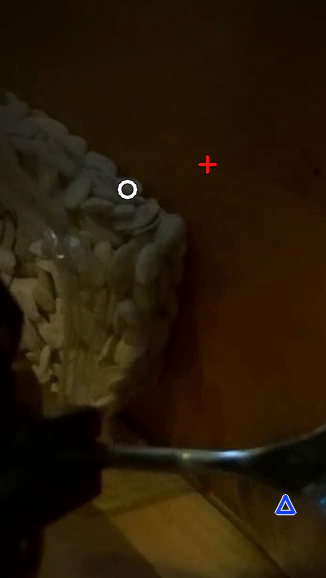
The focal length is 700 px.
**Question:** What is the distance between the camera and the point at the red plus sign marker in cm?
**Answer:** approximately 25.4cm

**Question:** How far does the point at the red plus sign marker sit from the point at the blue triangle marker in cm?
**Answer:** approximately 12.6cm

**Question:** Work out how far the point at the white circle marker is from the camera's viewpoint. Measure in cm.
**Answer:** approximately 27.9cm

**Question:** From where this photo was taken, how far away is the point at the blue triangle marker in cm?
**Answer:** approximately 25.2cm

